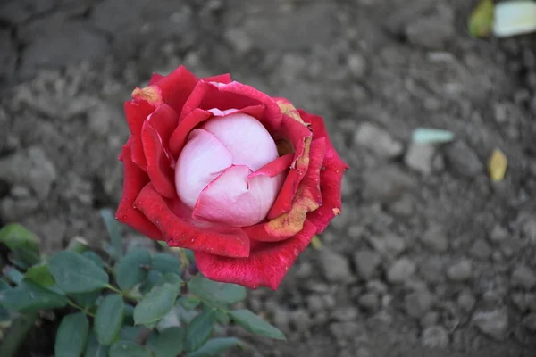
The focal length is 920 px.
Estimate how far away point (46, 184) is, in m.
0.60
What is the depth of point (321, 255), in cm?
59.0
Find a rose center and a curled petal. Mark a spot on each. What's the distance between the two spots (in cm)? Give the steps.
Rose center: at (228, 170), depth ~ 34.0 cm
Curled petal: at (257, 261), depth ~ 35.2 cm
Difference in the image plane ~ 3.7 cm
Depth difference = 35.2 - 34.0 = 1.2 cm
Total distance = sqrt(difference in the image plane**2 + depth difference**2) = sqrt(3.7**2 + 1.2**2) = 3.9 cm
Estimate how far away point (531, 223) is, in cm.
60.8
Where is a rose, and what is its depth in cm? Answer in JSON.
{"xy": [227, 176], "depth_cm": 34.0}
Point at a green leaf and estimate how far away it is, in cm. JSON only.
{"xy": [77, 272], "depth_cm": 41.2}
